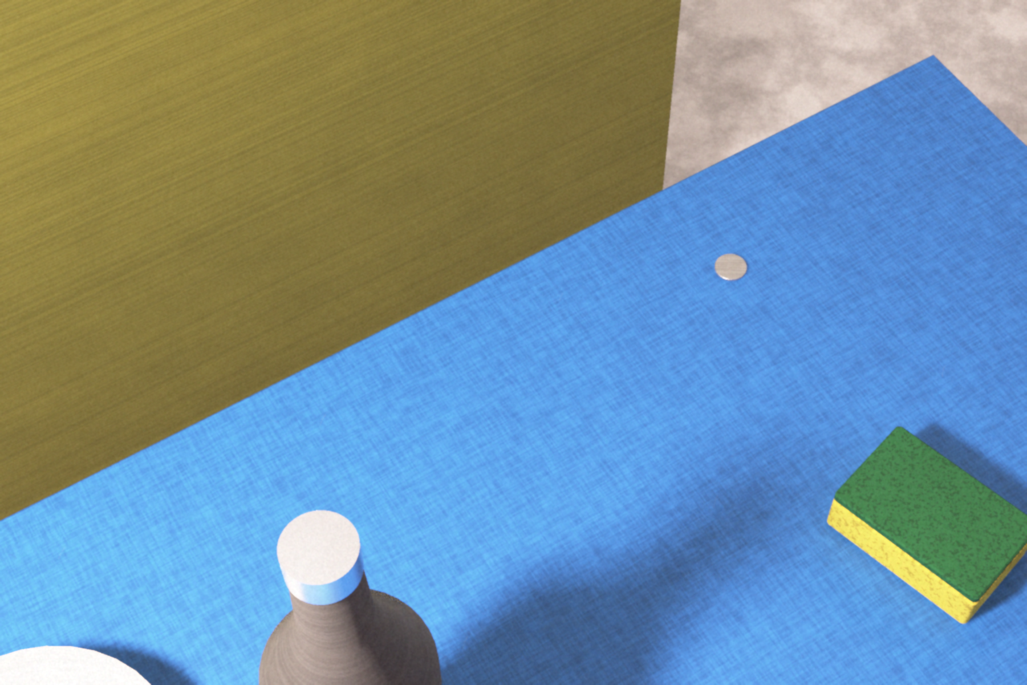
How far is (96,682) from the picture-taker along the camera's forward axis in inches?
33.76

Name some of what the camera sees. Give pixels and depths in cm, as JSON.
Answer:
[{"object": "coin", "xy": [730, 267], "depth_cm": 103.9}]

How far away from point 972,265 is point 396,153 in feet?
1.75

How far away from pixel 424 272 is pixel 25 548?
664mm

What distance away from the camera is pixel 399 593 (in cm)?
92.2

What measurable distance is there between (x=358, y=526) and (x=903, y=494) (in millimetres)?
304

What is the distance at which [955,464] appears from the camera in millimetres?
924

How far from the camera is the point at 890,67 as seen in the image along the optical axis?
80.78 inches

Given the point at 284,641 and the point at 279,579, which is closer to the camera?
the point at 284,641

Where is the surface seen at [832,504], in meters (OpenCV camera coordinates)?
(0.177, 0.090, 0.923)

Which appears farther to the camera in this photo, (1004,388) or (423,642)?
(1004,388)

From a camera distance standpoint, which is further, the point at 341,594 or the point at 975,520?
the point at 975,520

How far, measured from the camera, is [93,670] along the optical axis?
2.797 ft

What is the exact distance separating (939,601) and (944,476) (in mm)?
69

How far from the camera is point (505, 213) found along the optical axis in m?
1.55

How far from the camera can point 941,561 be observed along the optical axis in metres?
0.89

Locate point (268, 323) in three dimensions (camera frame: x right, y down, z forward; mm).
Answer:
(-217, -17, 1475)

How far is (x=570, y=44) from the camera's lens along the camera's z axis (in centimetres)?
141.4
